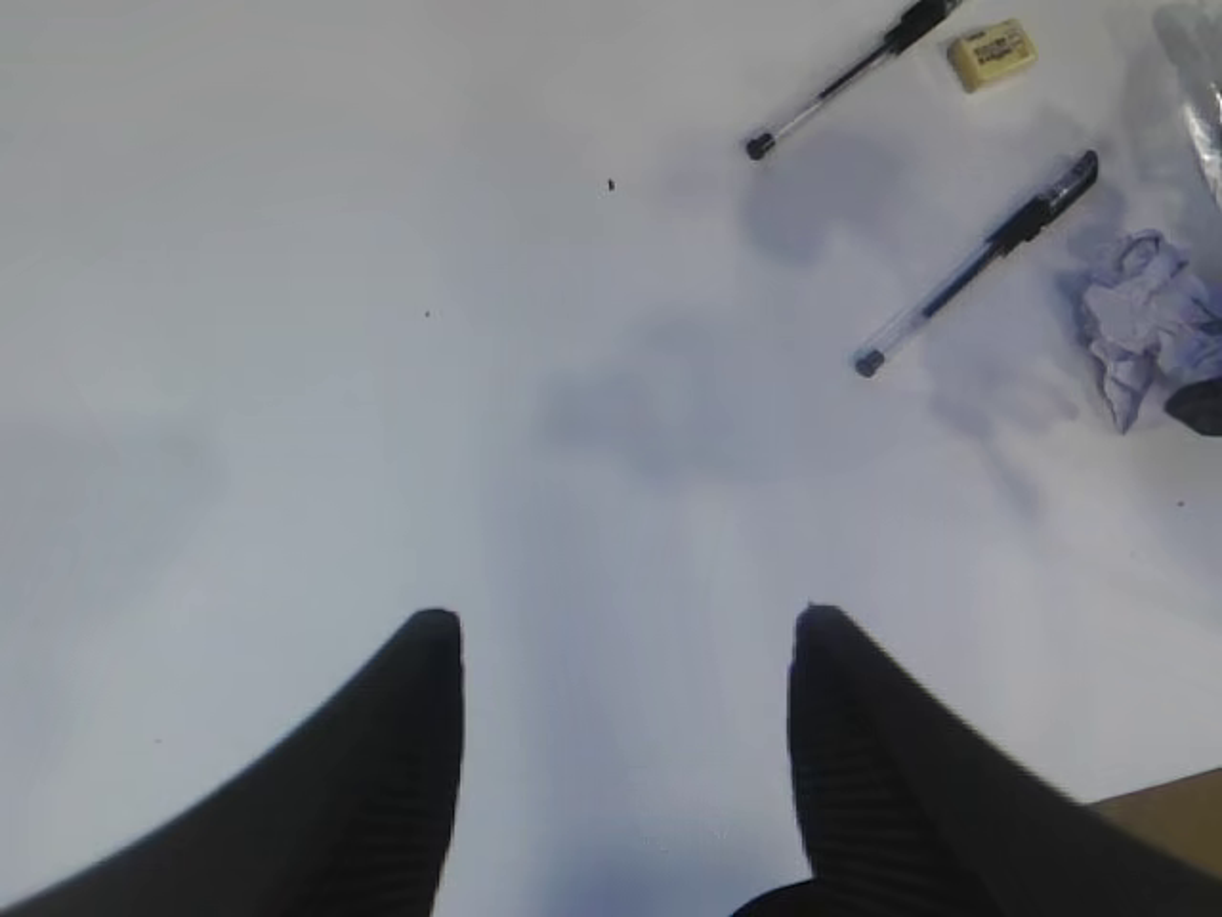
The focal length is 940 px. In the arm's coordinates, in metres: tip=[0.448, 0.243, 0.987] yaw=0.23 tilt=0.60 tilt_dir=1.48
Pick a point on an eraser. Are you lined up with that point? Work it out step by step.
Eraser: pixel (995, 54)
Spot straight below the gripper: (488, 636)
Error right in the image: about 0.207 m
Error up in the image: about 0.246 m
Image right, in the arm's axes = (cos(yaw), sin(yaw)) = (cos(0.23), sin(0.23)) = (0.974, 0.228)
Image up, in the arm's axes = (-sin(yaw), cos(yaw)) = (-0.228, 0.974)
Move = error right * image right + error up * image up = 0.207 * (0.974, 0.228) + 0.246 * (-0.228, 0.974) = (0.146, 0.287) m
New position = tip + move = (0.448, 0.243) + (0.146, 0.287) = (0.594, 0.530) m
Distance to move = sqrt(0.146^2 + 0.287^2) = 0.322 m
Lined up (within 0.02 m)? 0.322 >= 0.02, so no
